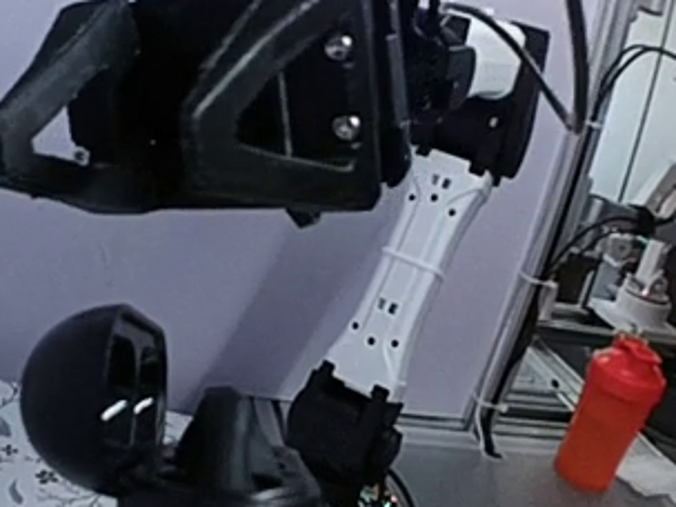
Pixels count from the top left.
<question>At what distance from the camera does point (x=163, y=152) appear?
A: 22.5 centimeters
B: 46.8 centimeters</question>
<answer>A: 22.5 centimeters</answer>
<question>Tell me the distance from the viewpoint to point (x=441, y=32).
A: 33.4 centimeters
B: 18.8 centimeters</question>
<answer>A: 33.4 centimeters</answer>
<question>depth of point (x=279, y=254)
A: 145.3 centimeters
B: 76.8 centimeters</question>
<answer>B: 76.8 centimeters</answer>
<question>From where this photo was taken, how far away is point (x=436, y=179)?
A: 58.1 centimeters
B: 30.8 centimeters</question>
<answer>A: 58.1 centimeters</answer>
